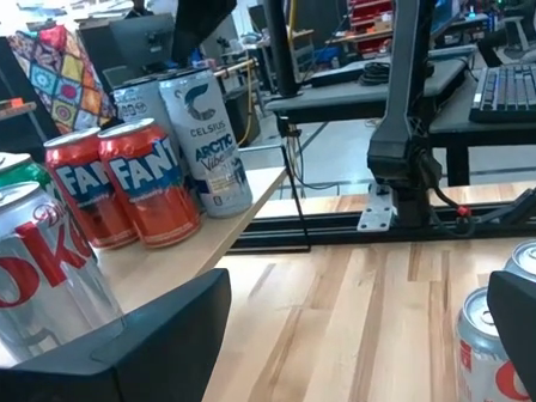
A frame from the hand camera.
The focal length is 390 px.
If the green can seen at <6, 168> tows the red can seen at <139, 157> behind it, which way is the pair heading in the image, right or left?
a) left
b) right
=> a
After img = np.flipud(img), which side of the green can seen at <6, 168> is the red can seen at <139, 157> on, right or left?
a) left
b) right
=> b
